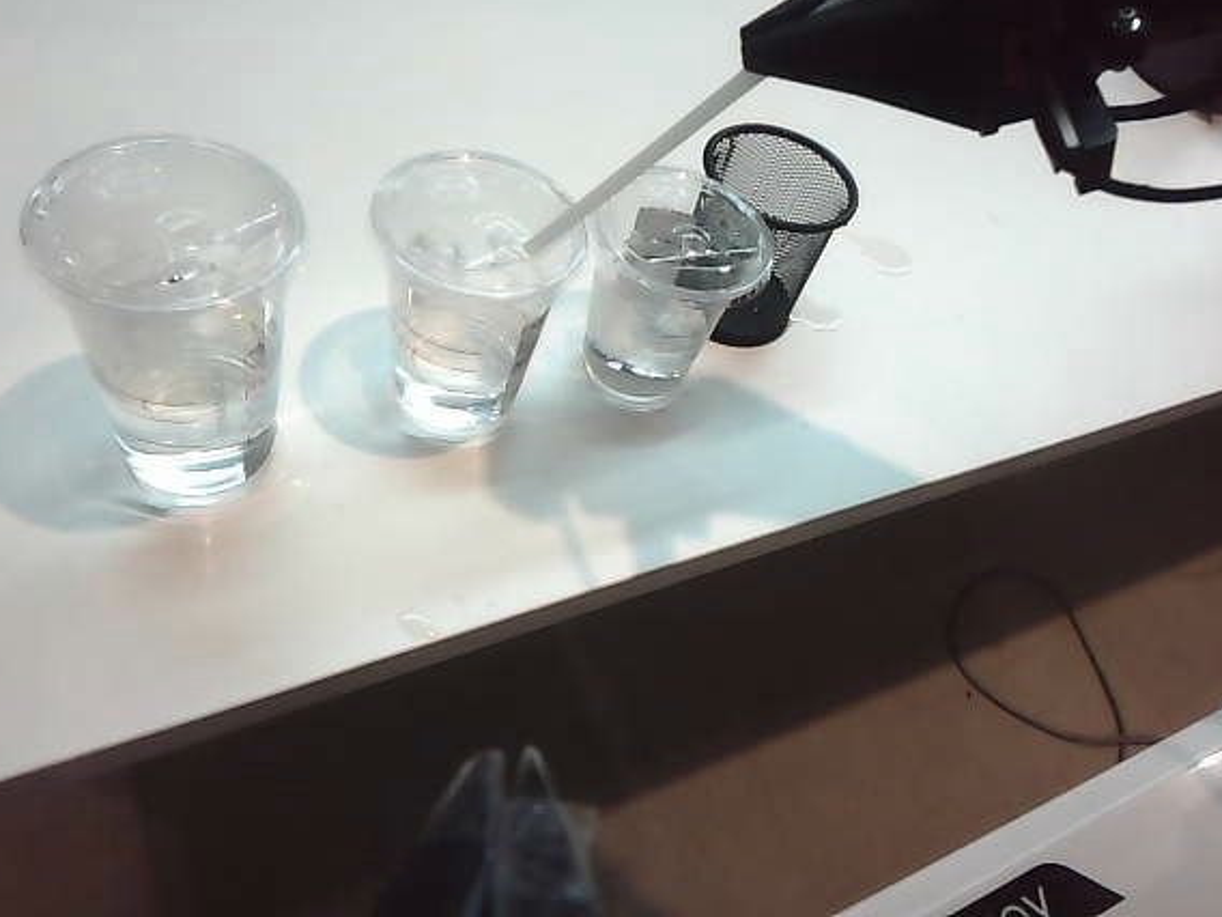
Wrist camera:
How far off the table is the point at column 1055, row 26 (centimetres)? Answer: 29.0 cm.
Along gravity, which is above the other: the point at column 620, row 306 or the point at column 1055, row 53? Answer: The point at column 1055, row 53.
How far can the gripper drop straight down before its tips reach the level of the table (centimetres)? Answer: 31.8 cm.
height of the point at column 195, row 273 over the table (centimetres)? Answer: 14.4 cm.
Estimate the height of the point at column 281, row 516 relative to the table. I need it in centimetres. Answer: 0.0 cm.
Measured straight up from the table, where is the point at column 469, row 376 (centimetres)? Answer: 5.5 cm.
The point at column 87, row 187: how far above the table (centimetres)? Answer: 14.8 cm.
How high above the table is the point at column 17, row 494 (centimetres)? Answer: 0.0 cm.
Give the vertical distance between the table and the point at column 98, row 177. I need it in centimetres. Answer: 14.8 cm.
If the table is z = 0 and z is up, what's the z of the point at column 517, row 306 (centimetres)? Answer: 10.8 cm.
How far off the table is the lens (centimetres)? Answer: 41.5 cm.
